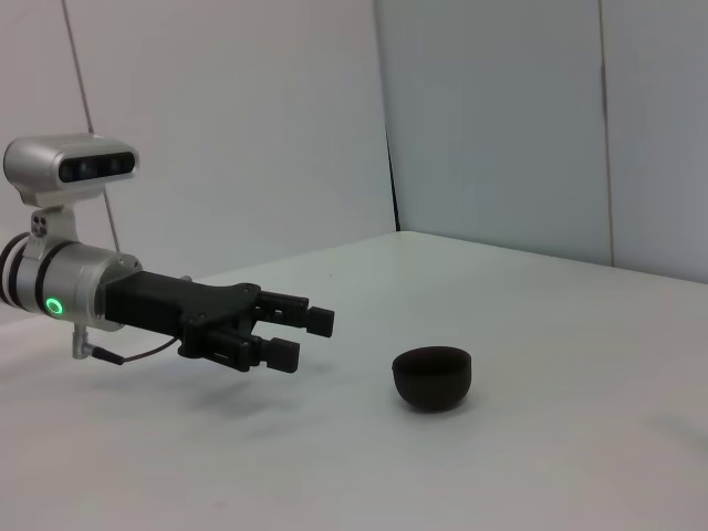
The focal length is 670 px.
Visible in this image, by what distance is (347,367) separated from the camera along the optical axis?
0.52 m

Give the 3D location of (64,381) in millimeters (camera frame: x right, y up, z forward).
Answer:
(-252, -97, 573)

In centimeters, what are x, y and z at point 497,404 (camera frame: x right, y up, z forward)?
(8.8, -8.9, 43.4)

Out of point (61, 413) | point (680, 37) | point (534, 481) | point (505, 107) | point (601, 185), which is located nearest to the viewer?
point (534, 481)

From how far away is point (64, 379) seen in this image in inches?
22.70

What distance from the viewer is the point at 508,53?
2.478 ft

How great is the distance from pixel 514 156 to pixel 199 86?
0.40m

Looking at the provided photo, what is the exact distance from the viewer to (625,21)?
0.62 m

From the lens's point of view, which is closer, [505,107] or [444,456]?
[444,456]

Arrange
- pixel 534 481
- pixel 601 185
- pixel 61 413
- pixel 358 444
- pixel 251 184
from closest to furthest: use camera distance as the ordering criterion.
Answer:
pixel 534 481, pixel 358 444, pixel 61 413, pixel 601 185, pixel 251 184

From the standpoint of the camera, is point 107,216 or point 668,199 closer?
point 668,199

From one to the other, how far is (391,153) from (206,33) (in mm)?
317

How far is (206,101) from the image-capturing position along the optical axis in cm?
85.7

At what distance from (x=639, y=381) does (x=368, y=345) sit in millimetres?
216

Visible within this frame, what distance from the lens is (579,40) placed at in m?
0.67

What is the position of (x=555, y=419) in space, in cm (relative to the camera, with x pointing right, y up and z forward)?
(11.7, -9.2, 40.5)

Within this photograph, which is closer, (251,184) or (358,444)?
(358,444)

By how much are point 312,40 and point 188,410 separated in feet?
1.96

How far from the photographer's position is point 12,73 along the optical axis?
0.75 m

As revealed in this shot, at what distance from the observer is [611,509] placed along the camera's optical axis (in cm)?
31.7

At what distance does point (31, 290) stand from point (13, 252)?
3.2cm

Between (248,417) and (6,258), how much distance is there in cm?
20.4

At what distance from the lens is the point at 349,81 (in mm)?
952
